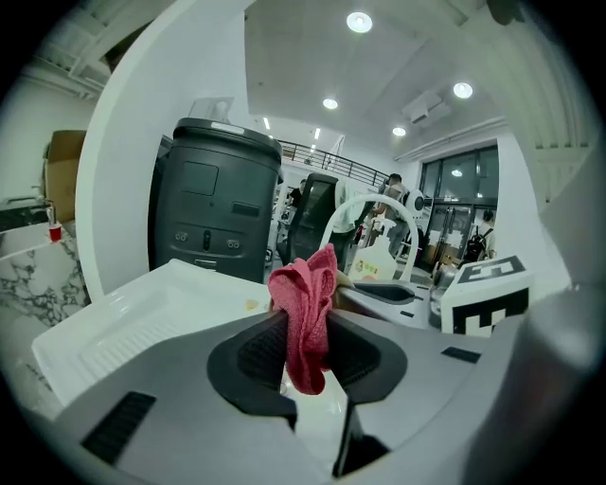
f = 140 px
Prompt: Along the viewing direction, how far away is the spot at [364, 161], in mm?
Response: 5572 mm.

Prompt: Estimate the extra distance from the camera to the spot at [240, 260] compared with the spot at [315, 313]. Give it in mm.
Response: 535 mm.

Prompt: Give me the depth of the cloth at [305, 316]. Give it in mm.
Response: 99 mm.

